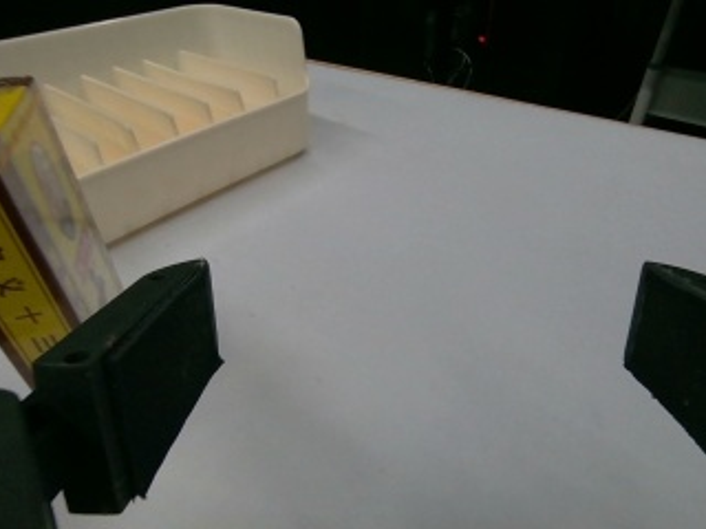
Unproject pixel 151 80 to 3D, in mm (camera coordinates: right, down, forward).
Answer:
(-157, -144, 382)

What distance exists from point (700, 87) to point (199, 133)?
1583mm

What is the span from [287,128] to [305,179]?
3.9 cm

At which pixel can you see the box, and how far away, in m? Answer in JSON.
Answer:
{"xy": [5, 208], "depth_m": 0.123}

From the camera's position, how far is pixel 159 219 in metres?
0.315

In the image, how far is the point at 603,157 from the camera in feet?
1.155

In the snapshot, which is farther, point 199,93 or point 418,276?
point 199,93

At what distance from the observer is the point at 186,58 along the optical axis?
0.395 metres

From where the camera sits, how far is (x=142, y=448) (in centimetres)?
7.1

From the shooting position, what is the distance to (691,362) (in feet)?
0.256

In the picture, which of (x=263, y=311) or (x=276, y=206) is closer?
(x=263, y=311)

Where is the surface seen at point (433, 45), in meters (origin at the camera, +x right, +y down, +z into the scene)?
(0.298, -0.807, 1.744)

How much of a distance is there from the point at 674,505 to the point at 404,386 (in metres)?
0.104

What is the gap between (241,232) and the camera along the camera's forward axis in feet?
0.981

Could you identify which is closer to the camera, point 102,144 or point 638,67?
point 102,144

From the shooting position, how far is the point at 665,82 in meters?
1.380

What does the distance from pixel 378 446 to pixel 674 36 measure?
1.646 metres

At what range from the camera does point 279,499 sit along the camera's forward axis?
169mm
